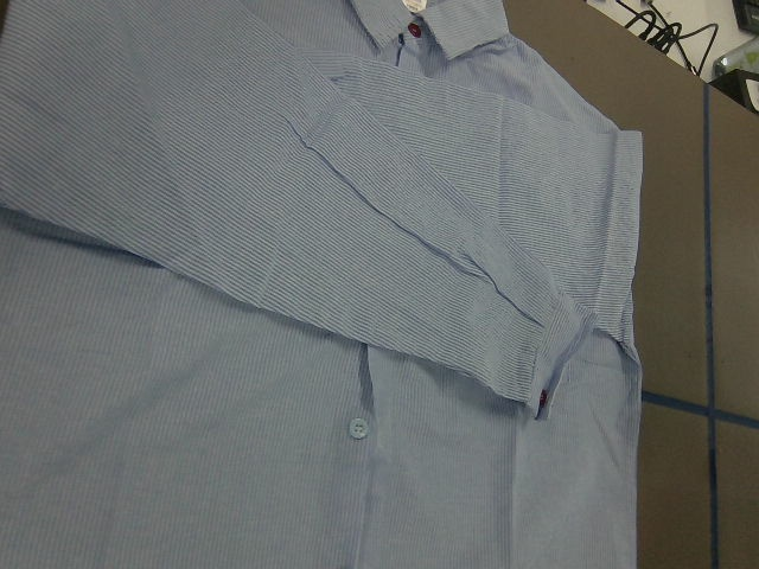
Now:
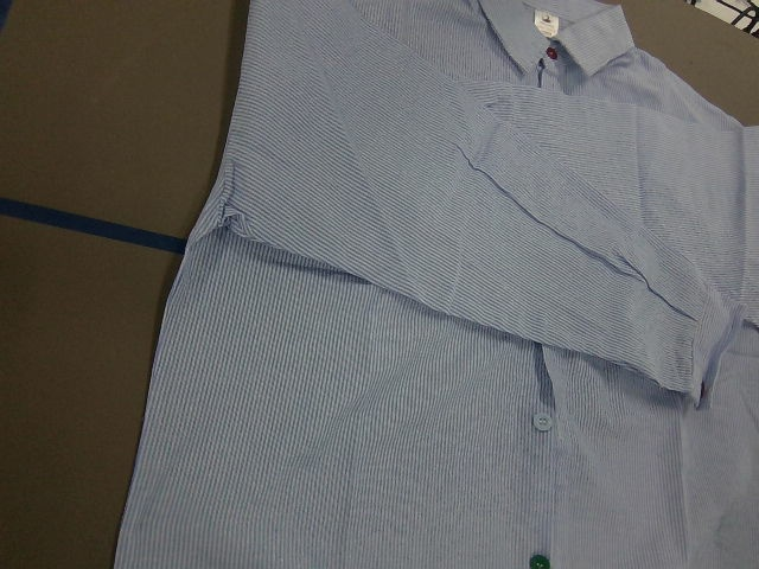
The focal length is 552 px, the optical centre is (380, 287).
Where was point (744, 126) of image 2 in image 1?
[620, 129]
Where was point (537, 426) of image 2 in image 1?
[352, 433]
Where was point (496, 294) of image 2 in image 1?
[319, 287]
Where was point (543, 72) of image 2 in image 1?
[403, 50]
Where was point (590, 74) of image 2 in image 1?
[452, 56]
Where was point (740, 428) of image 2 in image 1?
[583, 438]
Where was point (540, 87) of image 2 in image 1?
[397, 65]
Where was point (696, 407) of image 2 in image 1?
[535, 417]
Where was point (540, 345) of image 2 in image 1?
[365, 345]
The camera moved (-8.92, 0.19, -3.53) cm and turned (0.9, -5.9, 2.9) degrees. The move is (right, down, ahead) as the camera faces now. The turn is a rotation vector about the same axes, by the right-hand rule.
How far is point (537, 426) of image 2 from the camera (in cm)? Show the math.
Same point in image 1: (352, 433)
Lens distortion: small
With the camera's turn undone = (352, 433) rotated by (-0.9, 5.9, -2.9) degrees = (417, 442)
Disparity in x = 417 - 537 = -120 px
Pixels from centre = 417 - 380 = 37 px
Depth = (focal length * move right - pixels from centre * move ahead) / disparity = (552 * (-8.92) - 37 * (-3.53)) / (-120) = (-4923.84 - (-130.61)) / (-120) = -4793.23 / (-120) = 39.9 cm
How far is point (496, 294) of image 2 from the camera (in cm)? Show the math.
Same point in image 1: (319, 287)
Lens distortion: small
With the camera's turn undone = (319, 287) rotated by (-0.9, 5.9, -2.9) degrees = (376, 297)
Disparity in x = 376 - 496 = -120 px
Pixels from centre = 376 - 380 = -4 px
Depth = (focal length * move right - pixels from centre * move ahead) / disparity = (552 * (-8.92) - (-4) * (-3.53)) / (-120) = (-4923.84 - 14.12) / (-120) = -4937.96 / (-120) = 41.1 cm
